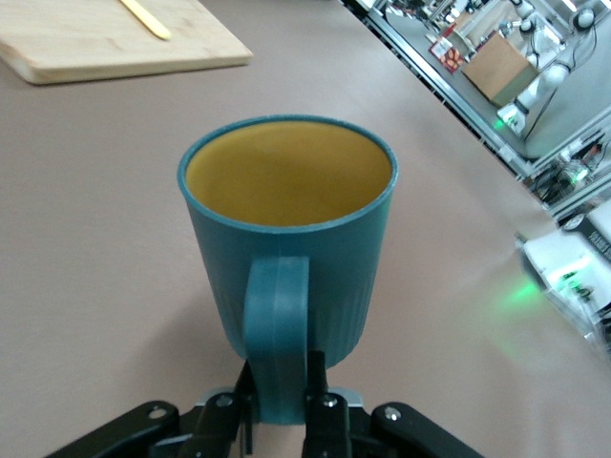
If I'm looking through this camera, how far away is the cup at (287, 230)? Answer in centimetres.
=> 10.8 centimetres.
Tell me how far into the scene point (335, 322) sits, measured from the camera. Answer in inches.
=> 5.7 inches.
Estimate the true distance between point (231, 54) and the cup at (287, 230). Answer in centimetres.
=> 47.7 centimetres.
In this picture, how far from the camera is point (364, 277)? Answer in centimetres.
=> 13.8 centimetres.
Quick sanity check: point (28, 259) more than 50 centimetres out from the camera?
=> No.
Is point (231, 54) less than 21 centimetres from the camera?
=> No.
